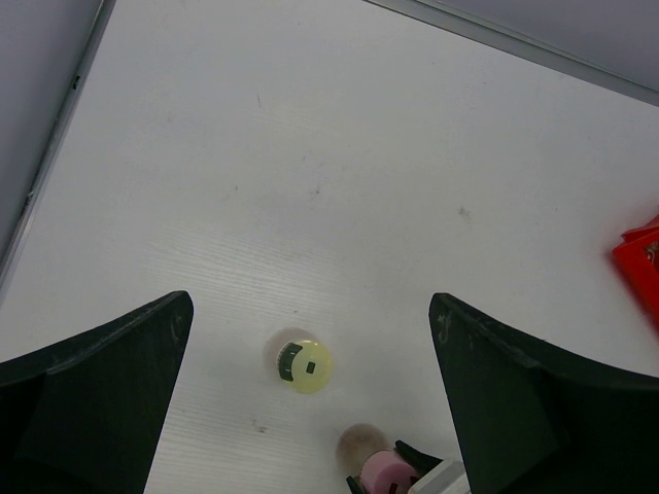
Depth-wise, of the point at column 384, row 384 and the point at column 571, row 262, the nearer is the point at column 384, row 384.
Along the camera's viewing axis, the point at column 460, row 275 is 50 cm out.
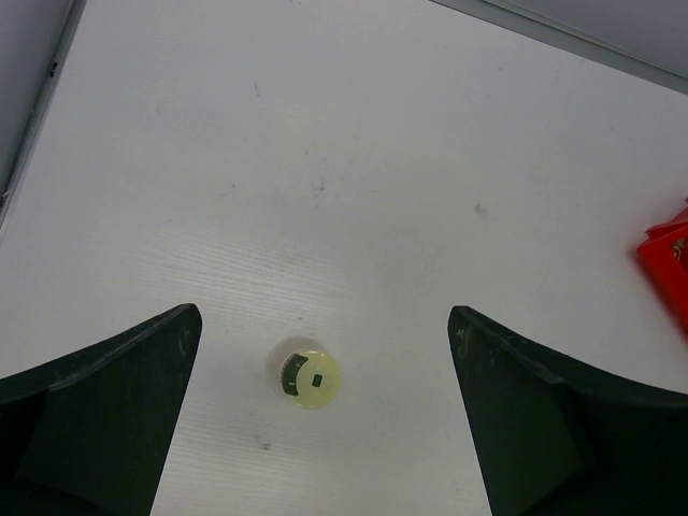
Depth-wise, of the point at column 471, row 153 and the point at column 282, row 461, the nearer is the point at column 282, row 461.
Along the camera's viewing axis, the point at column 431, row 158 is 50 cm out.
